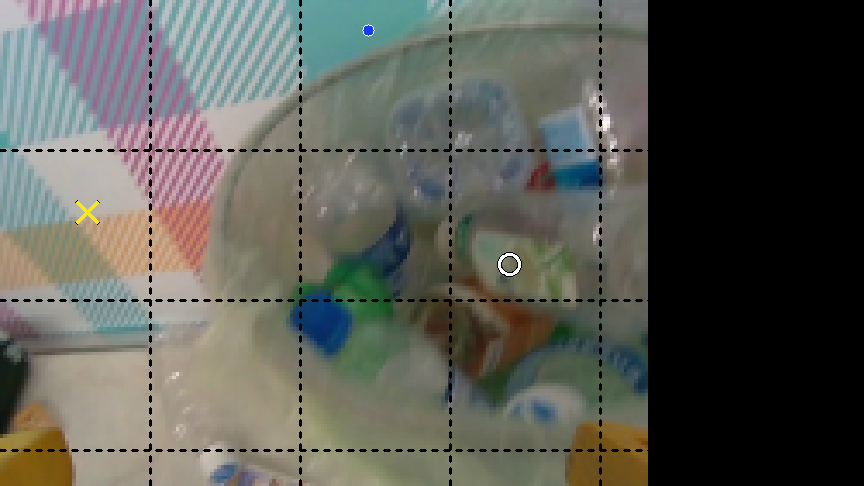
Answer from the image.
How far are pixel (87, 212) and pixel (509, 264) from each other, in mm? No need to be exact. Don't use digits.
three hundred ninety millimetres
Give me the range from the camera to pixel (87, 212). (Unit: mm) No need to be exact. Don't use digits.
four hundred seventy-four millimetres
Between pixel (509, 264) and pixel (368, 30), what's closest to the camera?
pixel (509, 264)
